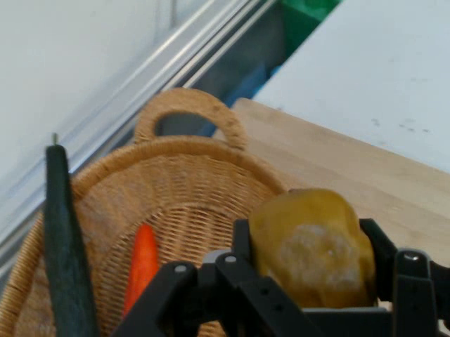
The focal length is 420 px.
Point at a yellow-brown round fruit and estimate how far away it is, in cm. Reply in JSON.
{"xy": [310, 245], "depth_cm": 14.5}
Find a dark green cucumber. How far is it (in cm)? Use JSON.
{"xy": [65, 254], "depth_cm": 35.3}
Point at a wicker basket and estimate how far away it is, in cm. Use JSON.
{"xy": [188, 185], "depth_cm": 44.2}
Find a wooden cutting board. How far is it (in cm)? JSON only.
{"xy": [391, 189], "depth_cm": 43.1}
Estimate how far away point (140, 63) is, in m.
0.59
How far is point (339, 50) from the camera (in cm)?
54.1
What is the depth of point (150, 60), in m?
0.59
